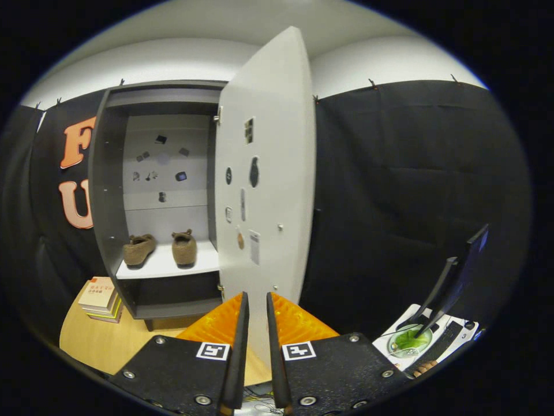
the grey shoe cabinet near (109, 191) depth value (cm) = 43
the spot at (195, 289) range from camera (cm) = 62
the spot at (238, 108) camera distance (cm) = 29
camera-to-spot at (324, 136) distance (cm) = 112
the spot at (336, 245) distance from viewpoint (cm) = 111
the spot at (318, 176) depth from viewpoint (cm) = 120
the spot at (406, 294) observed depth (cm) = 68
